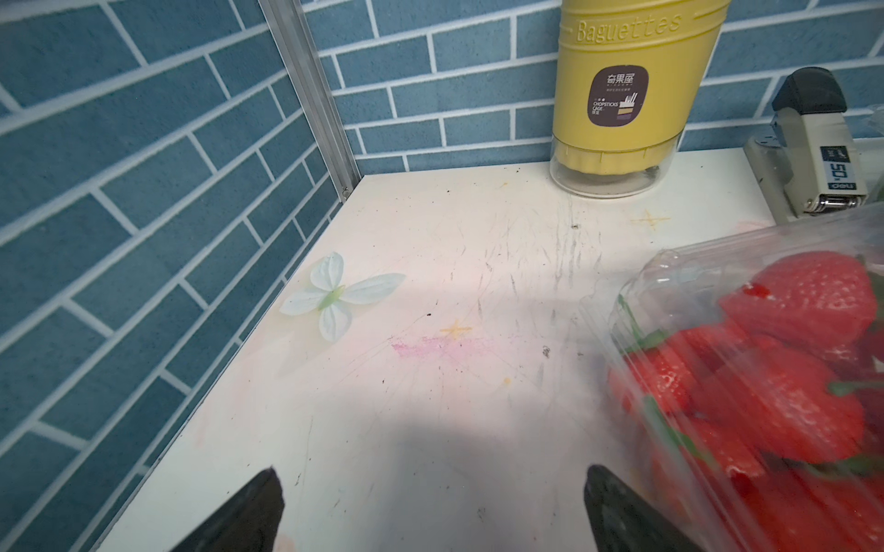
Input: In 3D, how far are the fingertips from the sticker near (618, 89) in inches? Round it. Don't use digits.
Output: eleven inches
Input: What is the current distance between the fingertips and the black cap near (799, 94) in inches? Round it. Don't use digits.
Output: fifteen inches
